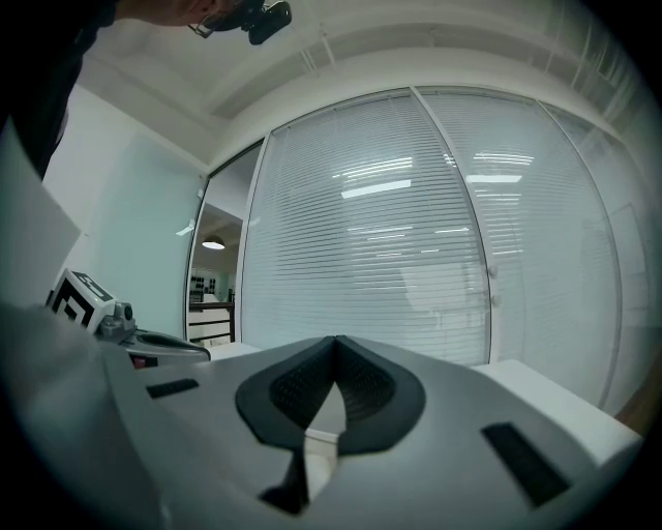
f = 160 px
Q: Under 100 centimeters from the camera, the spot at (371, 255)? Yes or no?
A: yes
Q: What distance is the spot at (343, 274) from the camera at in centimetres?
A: 57.4
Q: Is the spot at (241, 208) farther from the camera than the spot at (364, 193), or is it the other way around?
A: spot at (241, 208)
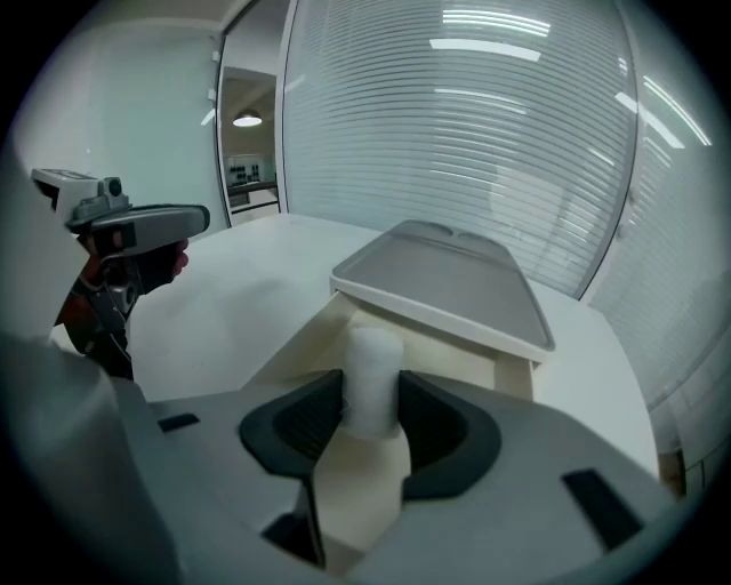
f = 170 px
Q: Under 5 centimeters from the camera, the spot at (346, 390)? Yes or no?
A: no
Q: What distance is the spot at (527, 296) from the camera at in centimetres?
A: 14.5
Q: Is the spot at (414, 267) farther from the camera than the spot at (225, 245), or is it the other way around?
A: spot at (225, 245)
